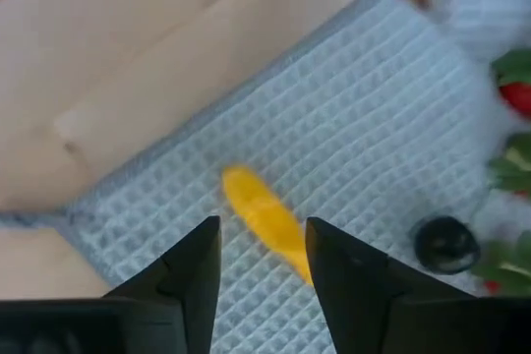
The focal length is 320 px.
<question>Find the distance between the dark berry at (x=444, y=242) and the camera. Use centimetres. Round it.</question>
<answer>14</answer>
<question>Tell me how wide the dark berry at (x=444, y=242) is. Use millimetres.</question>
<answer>25</answer>
